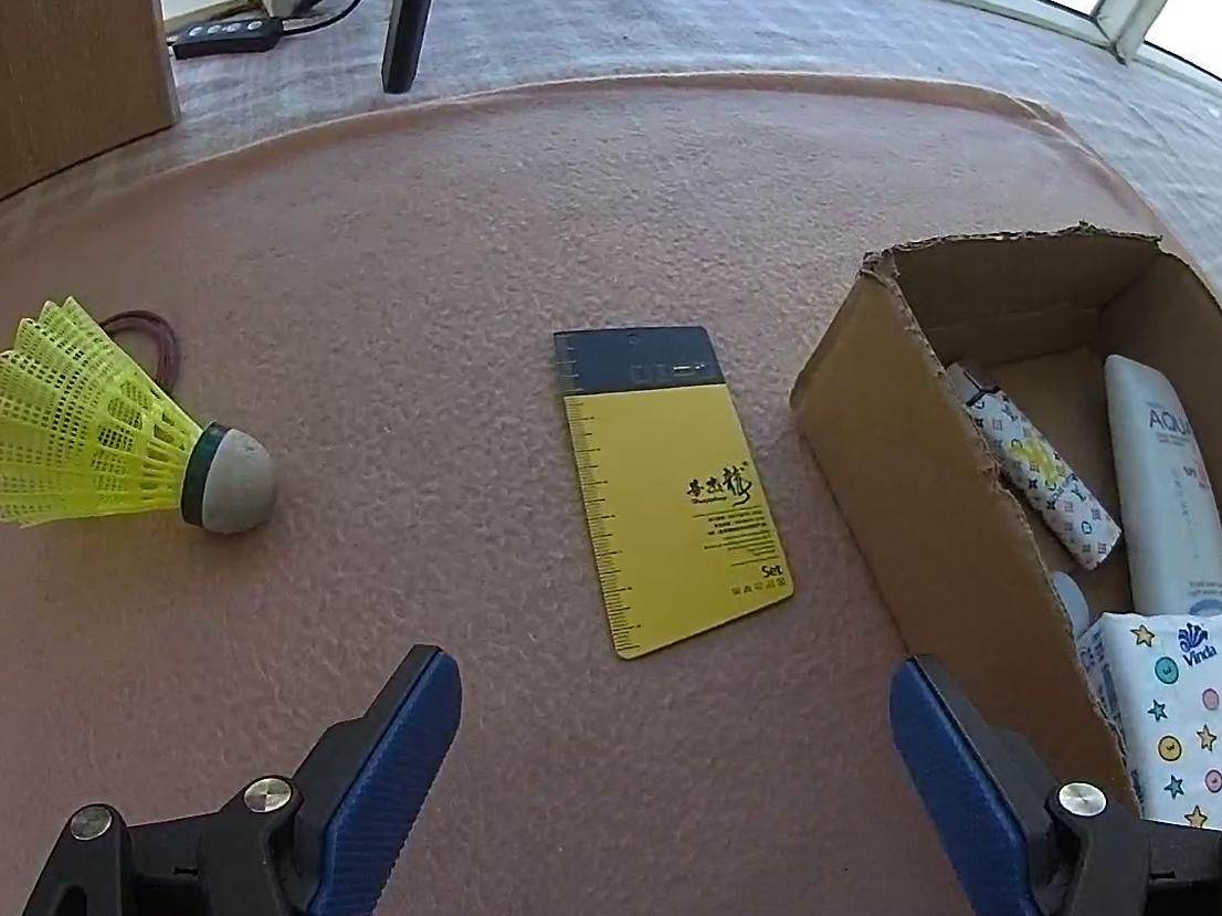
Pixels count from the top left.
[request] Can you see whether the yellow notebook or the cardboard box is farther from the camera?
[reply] Farther: the yellow notebook
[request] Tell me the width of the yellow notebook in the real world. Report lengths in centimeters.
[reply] Somewhere near 4.9cm.
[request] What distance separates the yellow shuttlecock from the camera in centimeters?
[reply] About 11.8cm.
